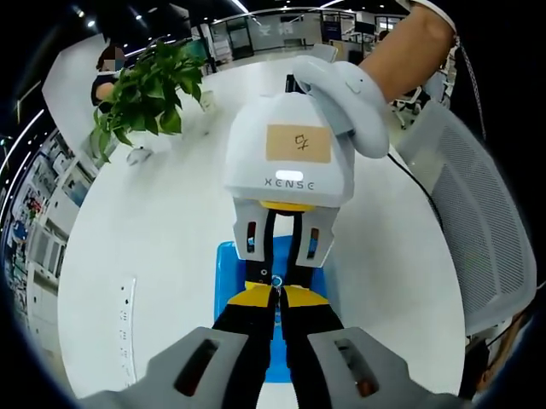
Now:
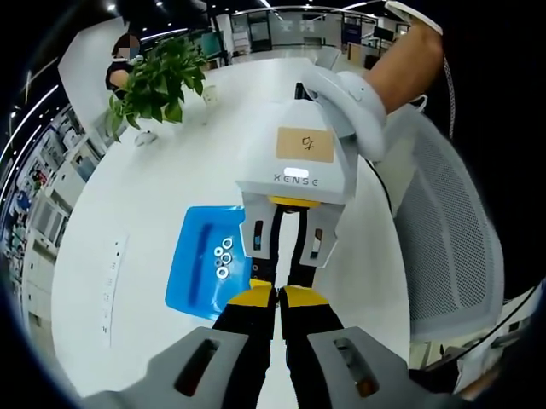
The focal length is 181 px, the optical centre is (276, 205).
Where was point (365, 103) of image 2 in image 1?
moved
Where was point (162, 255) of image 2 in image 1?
[187, 300]
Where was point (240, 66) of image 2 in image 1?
[228, 72]
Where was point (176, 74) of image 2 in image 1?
[170, 77]
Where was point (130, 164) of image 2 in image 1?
[124, 187]
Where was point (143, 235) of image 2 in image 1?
[156, 276]
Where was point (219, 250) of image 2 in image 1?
hidden
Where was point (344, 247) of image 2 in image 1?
[401, 259]
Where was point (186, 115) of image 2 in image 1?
[185, 124]
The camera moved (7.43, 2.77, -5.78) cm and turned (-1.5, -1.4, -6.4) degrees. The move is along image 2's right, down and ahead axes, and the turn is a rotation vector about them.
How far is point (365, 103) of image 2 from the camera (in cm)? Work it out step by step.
In image 1: it moved, so can't triangulate
Depth ≈ 6.9 cm
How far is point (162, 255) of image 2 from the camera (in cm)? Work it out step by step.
In image 1: (187, 300)
Lens distortion: too large to triangulate
Depth ≈ 28.7 cm
